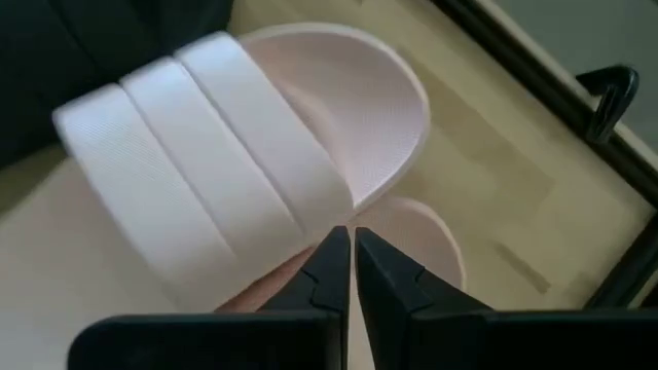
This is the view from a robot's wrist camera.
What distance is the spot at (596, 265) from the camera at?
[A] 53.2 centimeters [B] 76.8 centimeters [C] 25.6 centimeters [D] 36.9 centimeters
[D]
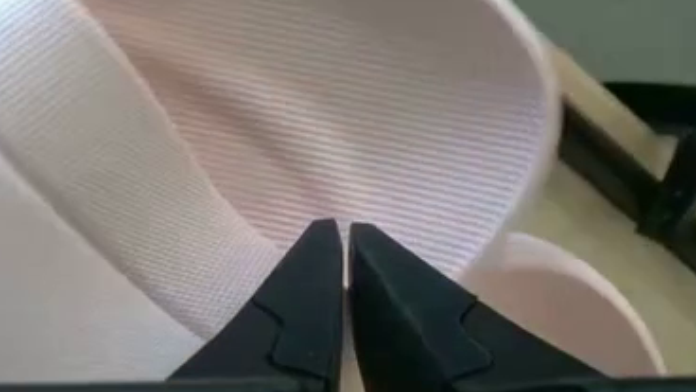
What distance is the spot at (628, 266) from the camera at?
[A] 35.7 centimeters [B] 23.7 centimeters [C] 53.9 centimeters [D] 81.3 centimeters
[A]
